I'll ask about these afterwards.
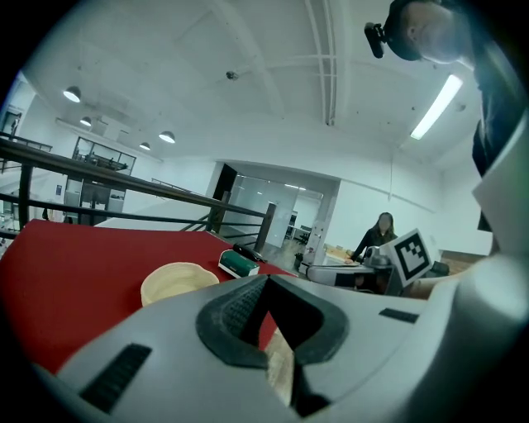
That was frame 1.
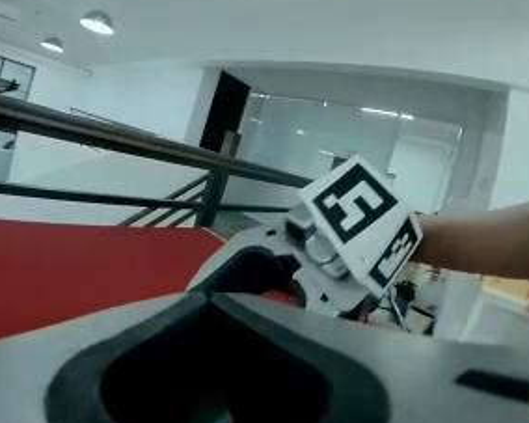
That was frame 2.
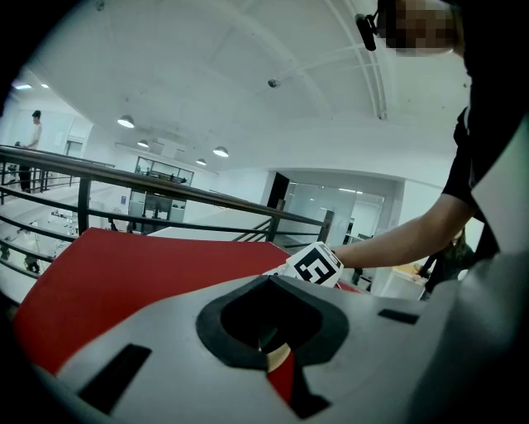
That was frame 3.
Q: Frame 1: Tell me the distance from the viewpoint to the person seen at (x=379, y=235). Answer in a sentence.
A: The person seen at (x=379, y=235) sits 52.6 inches from the camera.
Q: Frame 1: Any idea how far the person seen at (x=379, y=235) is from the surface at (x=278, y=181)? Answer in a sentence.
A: As the crow flies, the person seen at (x=379, y=235) to the surface at (x=278, y=181) is 147.2 inches.
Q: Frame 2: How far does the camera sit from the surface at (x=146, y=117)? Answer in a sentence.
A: The camera is separated from the surface at (x=146, y=117) by 174.6 inches.
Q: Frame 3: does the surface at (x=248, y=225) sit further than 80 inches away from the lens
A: yep
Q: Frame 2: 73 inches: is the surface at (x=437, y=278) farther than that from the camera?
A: yep
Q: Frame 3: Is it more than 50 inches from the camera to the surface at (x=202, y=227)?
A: nope
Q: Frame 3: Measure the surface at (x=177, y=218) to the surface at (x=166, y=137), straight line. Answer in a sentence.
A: The vector from the surface at (x=177, y=218) to the surface at (x=166, y=137) has a length of 183.4 inches.
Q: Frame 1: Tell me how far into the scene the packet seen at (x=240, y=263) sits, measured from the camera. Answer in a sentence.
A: The packet seen at (x=240, y=263) appears at a camera distance of 19.3 inches.
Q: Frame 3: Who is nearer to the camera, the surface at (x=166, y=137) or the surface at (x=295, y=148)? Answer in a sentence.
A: Between the surface at (x=295, y=148) and the surface at (x=166, y=137), the nearer to the camera turns out to be the surface at (x=295, y=148).
